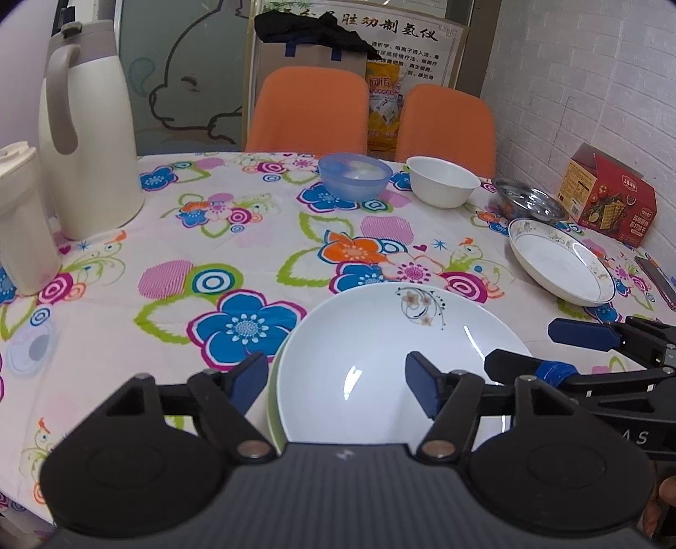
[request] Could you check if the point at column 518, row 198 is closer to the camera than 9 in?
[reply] nope
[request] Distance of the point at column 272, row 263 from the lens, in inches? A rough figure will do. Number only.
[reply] 12
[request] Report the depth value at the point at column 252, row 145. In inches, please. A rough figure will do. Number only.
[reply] 35
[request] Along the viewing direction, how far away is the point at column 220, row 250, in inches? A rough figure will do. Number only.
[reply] 12
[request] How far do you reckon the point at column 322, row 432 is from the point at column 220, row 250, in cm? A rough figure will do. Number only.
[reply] 21
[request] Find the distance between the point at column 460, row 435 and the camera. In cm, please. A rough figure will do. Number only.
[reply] 6
